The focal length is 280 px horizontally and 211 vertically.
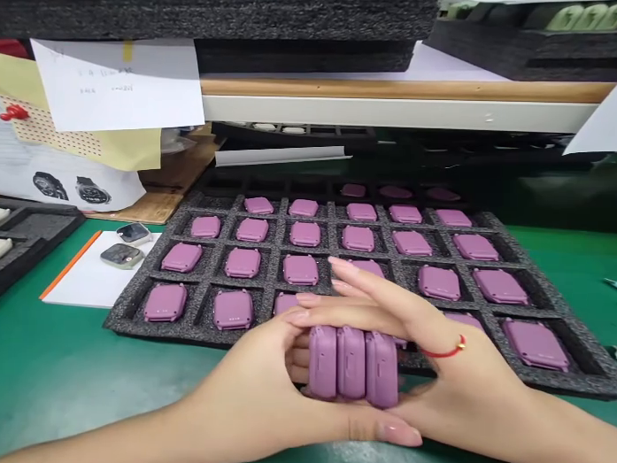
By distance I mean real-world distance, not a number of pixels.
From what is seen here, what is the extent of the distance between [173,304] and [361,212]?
0.29 m

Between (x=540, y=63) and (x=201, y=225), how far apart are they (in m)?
0.37

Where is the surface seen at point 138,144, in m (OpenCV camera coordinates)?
(-0.182, -0.125, 0.270)

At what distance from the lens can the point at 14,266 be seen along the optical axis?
28.4cm

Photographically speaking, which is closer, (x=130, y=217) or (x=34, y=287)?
(x=34, y=287)

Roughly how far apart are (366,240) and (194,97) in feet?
0.93

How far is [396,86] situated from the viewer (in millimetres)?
244

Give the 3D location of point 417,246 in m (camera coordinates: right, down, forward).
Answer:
(0.128, 0.022, 0.378)

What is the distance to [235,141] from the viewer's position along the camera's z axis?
61.0cm

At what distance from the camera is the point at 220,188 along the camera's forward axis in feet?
1.43

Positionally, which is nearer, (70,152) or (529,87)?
(529,87)

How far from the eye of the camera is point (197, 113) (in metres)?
0.24

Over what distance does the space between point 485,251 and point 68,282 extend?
0.49 m

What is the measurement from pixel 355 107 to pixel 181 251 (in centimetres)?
27.2

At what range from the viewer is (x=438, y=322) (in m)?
0.15

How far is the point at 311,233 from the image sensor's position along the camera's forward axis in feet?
1.24

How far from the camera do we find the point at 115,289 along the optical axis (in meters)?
0.29

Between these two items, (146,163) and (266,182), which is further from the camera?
(266,182)

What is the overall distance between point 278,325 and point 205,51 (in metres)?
0.31

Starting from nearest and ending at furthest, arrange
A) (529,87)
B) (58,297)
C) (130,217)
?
(529,87) < (58,297) < (130,217)

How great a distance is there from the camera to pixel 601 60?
9.32 inches

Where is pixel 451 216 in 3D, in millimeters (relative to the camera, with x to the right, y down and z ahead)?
(190, -30, 432)

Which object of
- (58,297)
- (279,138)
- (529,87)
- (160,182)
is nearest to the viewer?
(529,87)
